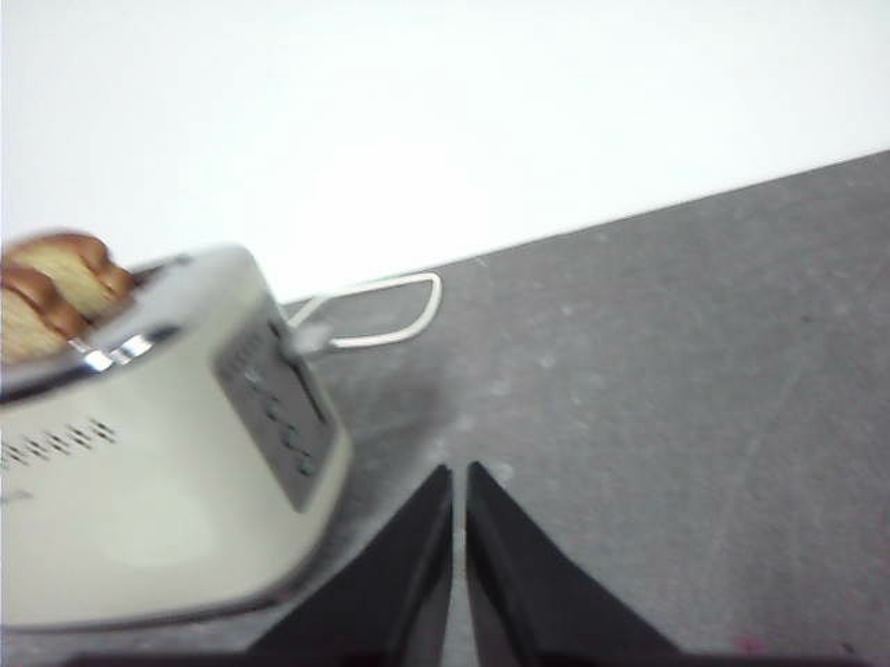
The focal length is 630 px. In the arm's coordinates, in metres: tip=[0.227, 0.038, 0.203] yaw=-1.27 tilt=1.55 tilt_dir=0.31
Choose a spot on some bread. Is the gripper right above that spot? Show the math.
Bread: pixel (25, 332)
Going straight down, the gripper lands: below the picture
Gap right in the picture ≈ -0.222 m
Gap up in the picture ≈ 0.196 m
Picture right, in the arm's axes = (cos(yaw), sin(yaw)) = (cos(-1.27), sin(-1.27)) = (0.296, -0.955)
Picture up, in the arm's axes = (-sin(yaw), cos(yaw)) = (0.955, 0.296)
Move = gap right × picture right + gap up × picture up = -0.222 × (0.296, -0.955) + 0.196 × (0.955, 0.296) = (0.121, 0.270) m
Goal = tip + move = (0.227, 0.038) + (0.121, 0.270) = (0.348, 0.308) m
Distance to move = √(0.121² + 0.270²) = 0.296 m
Lined up (within 0.02 m)? 0.296 ≥ 0.02, so no
